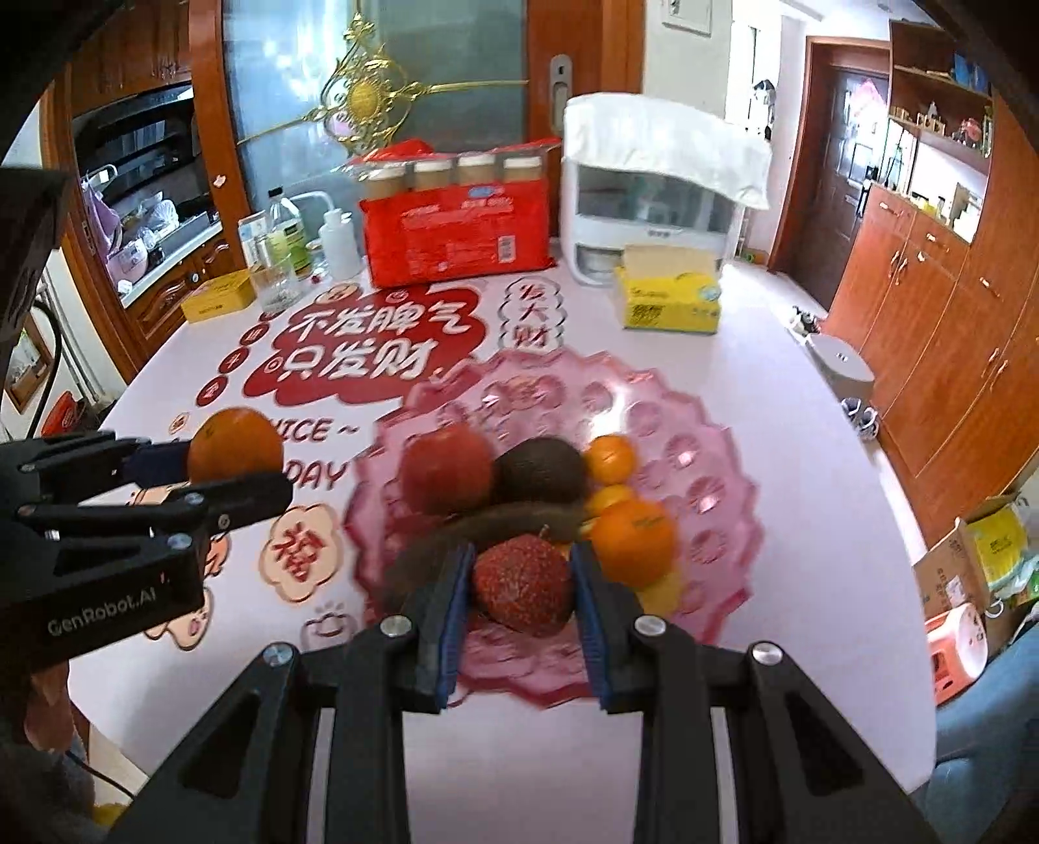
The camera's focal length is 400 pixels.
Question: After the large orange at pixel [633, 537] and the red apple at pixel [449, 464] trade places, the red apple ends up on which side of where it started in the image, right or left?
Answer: right

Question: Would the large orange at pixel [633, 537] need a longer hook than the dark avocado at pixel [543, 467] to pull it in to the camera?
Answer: no

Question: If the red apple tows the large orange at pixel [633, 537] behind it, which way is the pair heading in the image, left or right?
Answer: left

